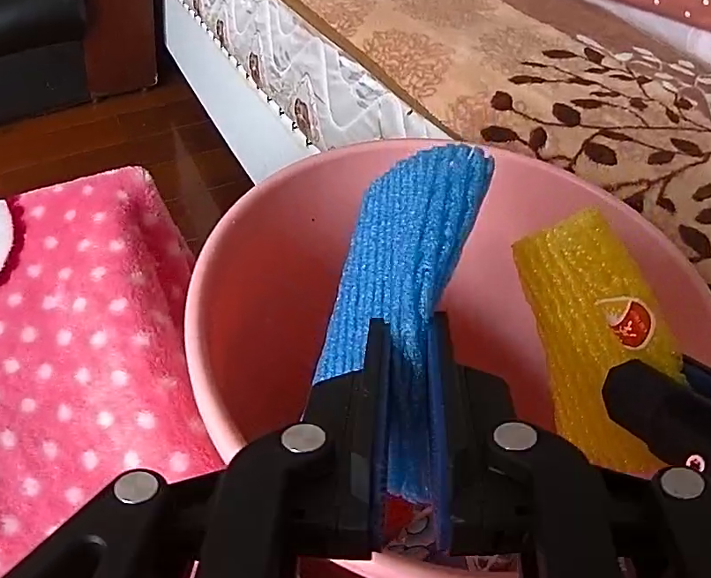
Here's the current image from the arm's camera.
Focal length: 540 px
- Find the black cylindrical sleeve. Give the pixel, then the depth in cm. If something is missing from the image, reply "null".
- null
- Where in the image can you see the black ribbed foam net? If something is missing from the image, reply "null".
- null
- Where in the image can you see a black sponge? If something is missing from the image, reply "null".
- null
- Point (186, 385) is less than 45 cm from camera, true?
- yep
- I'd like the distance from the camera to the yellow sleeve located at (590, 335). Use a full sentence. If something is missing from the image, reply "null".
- By my estimate, the yellow sleeve located at (590, 335) is 13.7 cm from the camera.
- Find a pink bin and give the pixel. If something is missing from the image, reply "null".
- (228, 318)
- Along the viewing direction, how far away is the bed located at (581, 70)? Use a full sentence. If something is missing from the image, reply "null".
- In camera coordinates, the bed located at (581, 70) has a depth of 39.2 cm.
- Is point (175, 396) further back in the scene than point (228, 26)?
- nope
